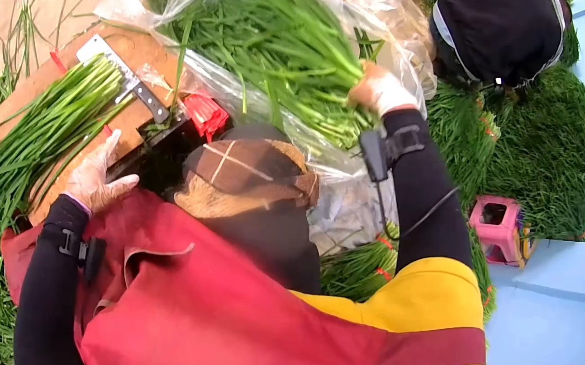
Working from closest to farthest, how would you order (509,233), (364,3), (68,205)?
(68,205)
(364,3)
(509,233)

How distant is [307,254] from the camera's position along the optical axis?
450 mm

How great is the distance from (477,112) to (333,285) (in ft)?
3.50

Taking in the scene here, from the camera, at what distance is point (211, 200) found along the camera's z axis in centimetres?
41.0

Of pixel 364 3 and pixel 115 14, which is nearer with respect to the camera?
pixel 115 14

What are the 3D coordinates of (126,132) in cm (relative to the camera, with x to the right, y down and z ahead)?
(-32.9, -9.4, 47.6)

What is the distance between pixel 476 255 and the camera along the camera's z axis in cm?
101.8

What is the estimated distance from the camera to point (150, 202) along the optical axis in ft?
1.84

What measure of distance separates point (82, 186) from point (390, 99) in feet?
1.56

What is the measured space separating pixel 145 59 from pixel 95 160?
259 mm

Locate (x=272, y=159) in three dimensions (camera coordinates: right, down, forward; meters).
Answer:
(-0.029, -0.034, 0.407)

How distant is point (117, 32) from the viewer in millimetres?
452

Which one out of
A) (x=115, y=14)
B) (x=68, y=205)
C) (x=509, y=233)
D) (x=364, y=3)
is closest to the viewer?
(x=68, y=205)

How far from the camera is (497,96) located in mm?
1220

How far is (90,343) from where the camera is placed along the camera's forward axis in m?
0.19

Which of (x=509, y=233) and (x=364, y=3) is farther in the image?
(x=509, y=233)

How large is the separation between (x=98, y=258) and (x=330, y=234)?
761 millimetres

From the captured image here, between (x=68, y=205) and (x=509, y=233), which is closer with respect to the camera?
(x=68, y=205)

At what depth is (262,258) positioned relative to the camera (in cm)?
42.9

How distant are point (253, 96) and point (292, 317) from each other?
0.38m

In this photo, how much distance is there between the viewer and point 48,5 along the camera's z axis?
0.57 meters

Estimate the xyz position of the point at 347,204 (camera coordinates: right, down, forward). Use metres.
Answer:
(0.196, 0.079, 0.974)

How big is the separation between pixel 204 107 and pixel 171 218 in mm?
231
